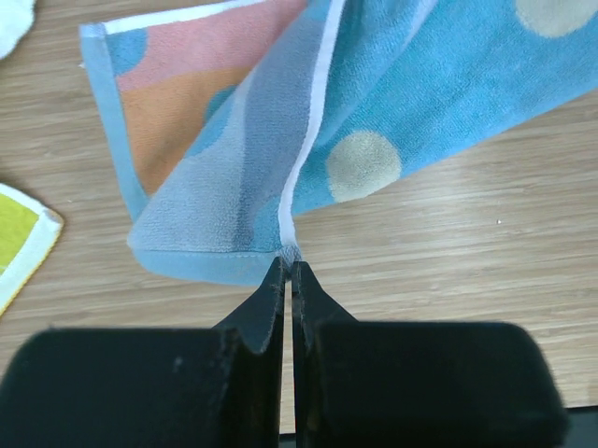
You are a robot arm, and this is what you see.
How much distance separates the camera from point column 30, row 329 in centimeters? No need to be exact. Tell me briefly.
Answer:
About 25 centimeters.
Which has the larger depth value, point column 211, row 99 or point column 397, row 357? Tell me briefly.
Answer:
Point column 211, row 99 is farther.
Is point column 166, row 352 further back in the scene than point column 75, row 189? (yes/no)
Answer:
No
Tell me if point column 278, row 157 is farther away than point column 379, row 305. (yes/no)
Answer:
No
Find the distance between point column 397, row 357 and point column 75, row 189. (in centimeters) No need to be exact. Tell me briefly.
Answer:
They're about 24 centimeters apart.
How much distance lies between point column 278, row 157 and point column 379, row 305, point to point in centimeters? No need to be exact. Tell me briefly.
Answer:
It's about 12 centimeters.
